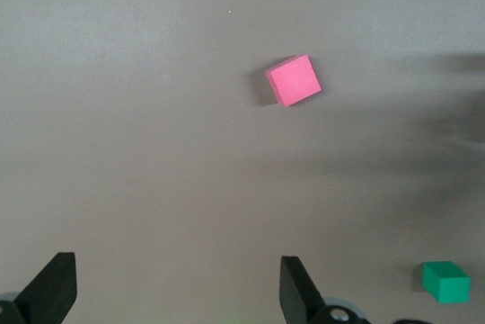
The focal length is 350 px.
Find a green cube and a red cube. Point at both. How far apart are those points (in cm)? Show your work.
Green cube: pixel (445, 282), depth ≈ 59.7 cm
Red cube: pixel (293, 80), depth ≈ 52.5 cm
Offset in the image plane ≈ 43.9 cm
Depth offset = 59.7 - 52.5 = 7.2 cm
Distance = sqrt(offset in the image plane^2 + depth offset^2) = sqrt(43.9^2 + 7.2^2) = 44.5 cm
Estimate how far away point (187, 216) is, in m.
0.646
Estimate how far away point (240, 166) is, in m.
0.620
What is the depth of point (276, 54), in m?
0.575
